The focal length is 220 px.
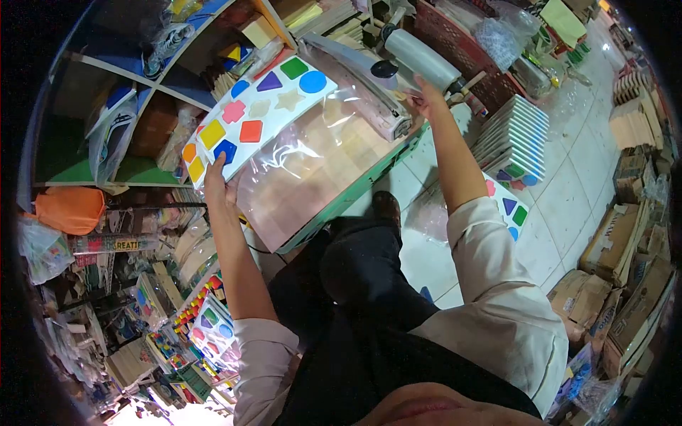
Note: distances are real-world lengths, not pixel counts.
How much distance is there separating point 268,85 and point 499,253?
20.28 inches

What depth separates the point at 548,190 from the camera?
0.722 meters

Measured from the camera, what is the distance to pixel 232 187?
0.375 meters

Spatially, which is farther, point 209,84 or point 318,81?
point 209,84

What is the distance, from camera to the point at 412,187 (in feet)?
2.790

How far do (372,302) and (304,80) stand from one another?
0.449 meters

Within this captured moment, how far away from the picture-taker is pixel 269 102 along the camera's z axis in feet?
1.274

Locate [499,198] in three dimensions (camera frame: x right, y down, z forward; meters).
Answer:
(0.470, -0.056, 0.575)

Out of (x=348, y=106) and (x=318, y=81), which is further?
(x=348, y=106)

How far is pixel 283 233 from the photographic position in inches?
23.71

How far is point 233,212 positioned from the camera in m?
0.361

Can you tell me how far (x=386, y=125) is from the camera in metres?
0.475

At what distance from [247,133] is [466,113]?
848mm

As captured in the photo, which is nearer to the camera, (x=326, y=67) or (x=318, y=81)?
(x=318, y=81)

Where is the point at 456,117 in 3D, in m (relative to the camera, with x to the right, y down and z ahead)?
(0.447, -0.415, 0.773)

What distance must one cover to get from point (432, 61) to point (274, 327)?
861mm

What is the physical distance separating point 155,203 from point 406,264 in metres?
1.171

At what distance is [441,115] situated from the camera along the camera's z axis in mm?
385

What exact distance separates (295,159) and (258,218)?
7.95 inches

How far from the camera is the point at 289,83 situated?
1.286 ft

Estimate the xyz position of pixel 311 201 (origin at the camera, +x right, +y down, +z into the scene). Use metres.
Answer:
(-0.108, -0.038, 0.589)
